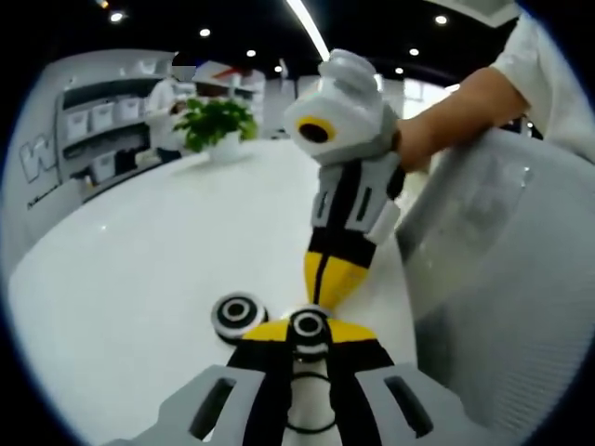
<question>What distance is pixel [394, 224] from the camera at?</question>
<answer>13.2 cm.</answer>
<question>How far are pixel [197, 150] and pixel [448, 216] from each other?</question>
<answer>83.0 cm.</answer>
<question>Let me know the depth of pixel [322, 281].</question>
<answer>14.2 cm.</answer>
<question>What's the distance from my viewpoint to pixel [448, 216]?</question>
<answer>19.6 cm.</answer>
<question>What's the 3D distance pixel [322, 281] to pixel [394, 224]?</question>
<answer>6.7 cm.</answer>
